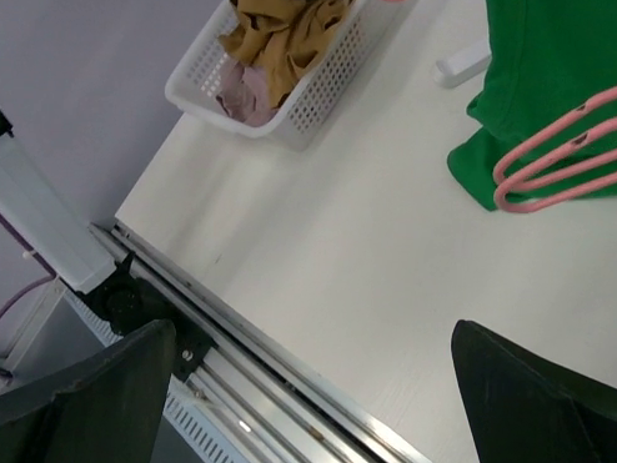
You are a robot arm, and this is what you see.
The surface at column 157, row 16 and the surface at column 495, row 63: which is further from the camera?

The surface at column 157, row 16

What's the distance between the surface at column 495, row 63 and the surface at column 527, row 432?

11.6 in

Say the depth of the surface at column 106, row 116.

33.6 in

